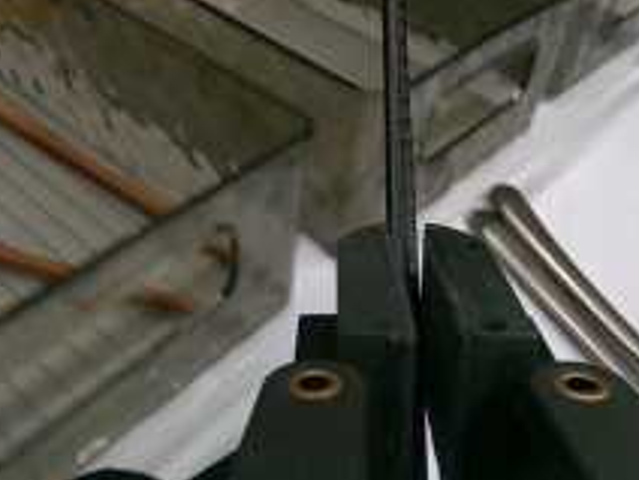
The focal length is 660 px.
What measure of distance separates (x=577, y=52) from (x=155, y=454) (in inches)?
11.31

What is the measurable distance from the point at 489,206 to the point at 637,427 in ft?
0.764

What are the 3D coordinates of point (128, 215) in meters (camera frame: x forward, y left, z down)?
(0.262, 0.075, -0.010)

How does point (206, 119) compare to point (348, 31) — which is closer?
point (206, 119)

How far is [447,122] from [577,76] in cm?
15.5

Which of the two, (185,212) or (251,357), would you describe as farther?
(251,357)

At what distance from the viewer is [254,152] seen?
0.704 ft

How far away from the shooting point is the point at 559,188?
304 mm

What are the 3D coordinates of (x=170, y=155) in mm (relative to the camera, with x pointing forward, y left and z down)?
(252, 56, -32)

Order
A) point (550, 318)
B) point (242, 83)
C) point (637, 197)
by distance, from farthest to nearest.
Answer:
point (637, 197) → point (550, 318) → point (242, 83)

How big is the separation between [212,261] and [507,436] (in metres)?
0.124

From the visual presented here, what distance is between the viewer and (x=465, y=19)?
0.338 m

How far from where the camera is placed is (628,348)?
0.764ft

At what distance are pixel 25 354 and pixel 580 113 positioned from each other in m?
0.310

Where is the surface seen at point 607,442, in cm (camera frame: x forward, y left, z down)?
(6.0, -2.7, 1.9)

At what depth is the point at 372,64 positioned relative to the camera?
36.7 centimetres

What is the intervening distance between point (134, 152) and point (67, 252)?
0.049m

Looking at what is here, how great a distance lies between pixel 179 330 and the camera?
0.188m

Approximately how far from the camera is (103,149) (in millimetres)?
286

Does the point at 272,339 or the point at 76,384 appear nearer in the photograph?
the point at 76,384

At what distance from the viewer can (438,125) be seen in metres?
0.245

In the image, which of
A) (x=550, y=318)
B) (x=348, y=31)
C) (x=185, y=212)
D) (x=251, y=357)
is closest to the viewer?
(x=185, y=212)

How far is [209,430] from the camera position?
0.669 feet
